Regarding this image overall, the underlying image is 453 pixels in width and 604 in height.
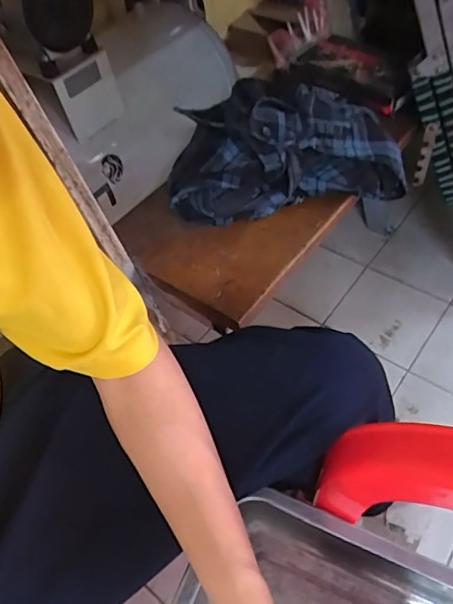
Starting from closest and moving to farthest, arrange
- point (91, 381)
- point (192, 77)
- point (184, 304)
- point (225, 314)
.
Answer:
point (91, 381) → point (225, 314) → point (184, 304) → point (192, 77)

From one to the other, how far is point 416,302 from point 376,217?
216 mm

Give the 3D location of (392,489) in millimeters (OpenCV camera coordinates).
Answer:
(113, 129, 324)

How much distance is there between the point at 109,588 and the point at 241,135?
51.6cm

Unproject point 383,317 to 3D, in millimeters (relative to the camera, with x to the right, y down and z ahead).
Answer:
(358, 35, 1077)

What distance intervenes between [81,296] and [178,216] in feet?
1.349

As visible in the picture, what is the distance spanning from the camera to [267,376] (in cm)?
37.8

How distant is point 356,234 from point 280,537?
892 millimetres

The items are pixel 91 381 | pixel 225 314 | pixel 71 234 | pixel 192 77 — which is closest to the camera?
pixel 71 234

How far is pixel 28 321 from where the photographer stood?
0.292 meters

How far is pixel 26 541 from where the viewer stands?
1.178 feet

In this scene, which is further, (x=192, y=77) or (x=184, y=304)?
(x=192, y=77)

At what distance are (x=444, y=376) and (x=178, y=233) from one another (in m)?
0.647

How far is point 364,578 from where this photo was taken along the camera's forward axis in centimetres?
39.8

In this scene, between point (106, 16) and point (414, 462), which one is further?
point (106, 16)

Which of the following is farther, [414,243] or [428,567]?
[414,243]

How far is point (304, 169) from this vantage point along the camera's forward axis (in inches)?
25.84

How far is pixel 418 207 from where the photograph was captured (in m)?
1.178

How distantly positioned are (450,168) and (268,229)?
0.390 metres

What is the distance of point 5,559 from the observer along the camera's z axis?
0.354 meters

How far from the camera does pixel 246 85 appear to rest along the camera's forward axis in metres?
0.649

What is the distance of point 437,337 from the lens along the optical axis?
40.32 inches

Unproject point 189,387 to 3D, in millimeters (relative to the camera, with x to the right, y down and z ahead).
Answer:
(-29, 66, 361)
